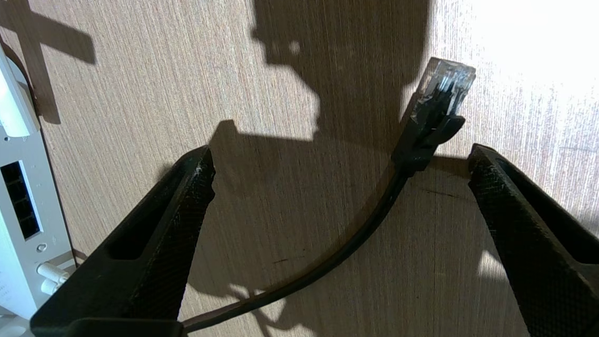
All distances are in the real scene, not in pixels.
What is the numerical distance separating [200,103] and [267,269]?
0.092 meters

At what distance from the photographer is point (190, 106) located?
0.527 ft

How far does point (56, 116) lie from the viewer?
0.655 feet

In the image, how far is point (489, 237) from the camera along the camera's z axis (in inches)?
5.18

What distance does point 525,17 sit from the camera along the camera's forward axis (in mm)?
101

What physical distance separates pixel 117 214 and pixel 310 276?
128mm

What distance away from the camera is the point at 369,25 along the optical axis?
11.8cm

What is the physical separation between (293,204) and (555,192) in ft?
0.340

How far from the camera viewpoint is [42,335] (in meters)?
0.060

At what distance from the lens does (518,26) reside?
0.335 ft

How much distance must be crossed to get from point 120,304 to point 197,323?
0.188 meters

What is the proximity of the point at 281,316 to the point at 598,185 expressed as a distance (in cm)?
16.2

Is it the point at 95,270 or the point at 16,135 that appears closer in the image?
the point at 95,270

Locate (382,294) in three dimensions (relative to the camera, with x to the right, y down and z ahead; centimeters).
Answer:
(4.0, 6.0, 16.3)

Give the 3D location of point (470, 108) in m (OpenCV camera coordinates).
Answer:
(0.059, -0.021, 0.116)

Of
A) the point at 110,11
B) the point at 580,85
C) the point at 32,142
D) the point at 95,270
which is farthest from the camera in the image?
the point at 32,142

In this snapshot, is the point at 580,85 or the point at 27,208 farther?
the point at 27,208

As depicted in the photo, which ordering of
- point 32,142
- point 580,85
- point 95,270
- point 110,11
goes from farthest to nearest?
point 32,142 → point 110,11 → point 580,85 → point 95,270

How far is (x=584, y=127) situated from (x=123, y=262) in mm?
137

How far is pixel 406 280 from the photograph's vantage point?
0.154m

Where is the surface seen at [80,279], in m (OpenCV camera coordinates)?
(-0.043, 0.022, 0.069)

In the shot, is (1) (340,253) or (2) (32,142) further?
(2) (32,142)

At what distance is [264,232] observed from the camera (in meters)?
0.175
